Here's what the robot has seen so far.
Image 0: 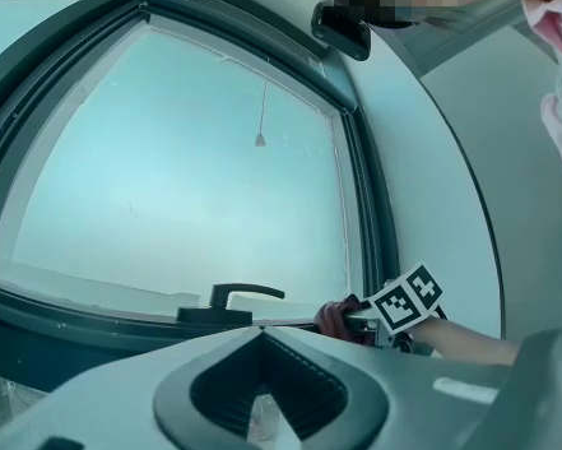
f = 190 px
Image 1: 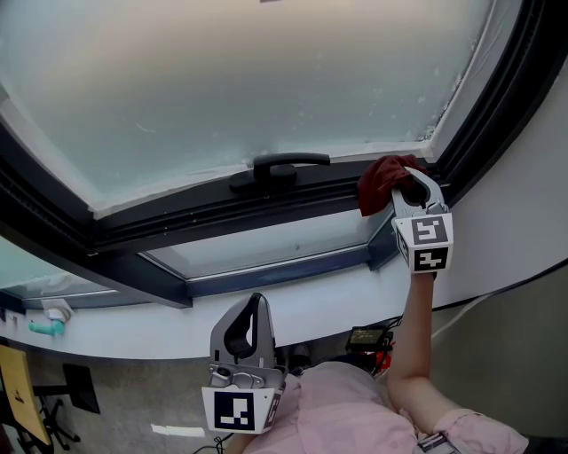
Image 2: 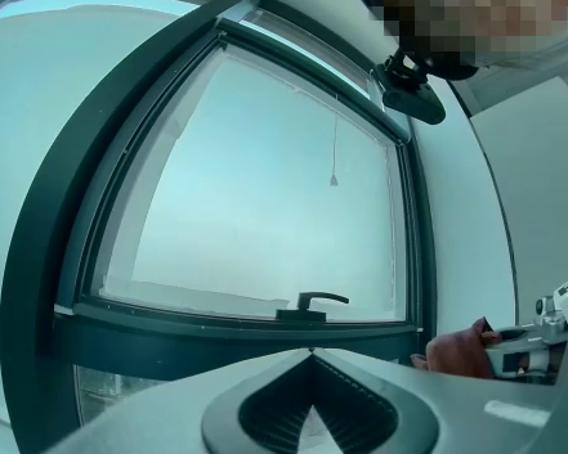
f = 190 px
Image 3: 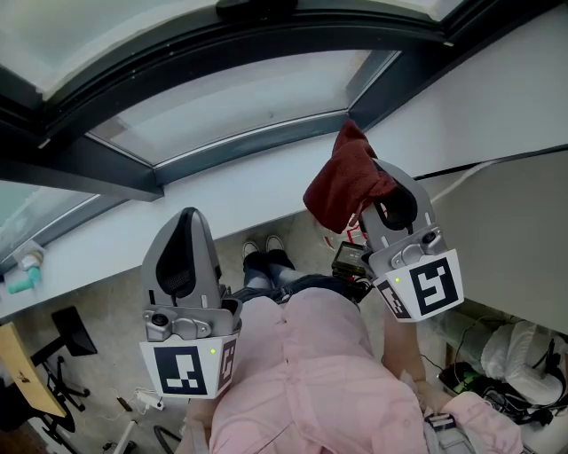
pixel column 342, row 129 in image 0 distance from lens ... 27 inches
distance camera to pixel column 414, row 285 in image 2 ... 21 inches
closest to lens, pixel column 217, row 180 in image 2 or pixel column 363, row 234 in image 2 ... pixel column 217, row 180 in image 2
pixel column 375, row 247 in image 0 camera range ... 20 inches
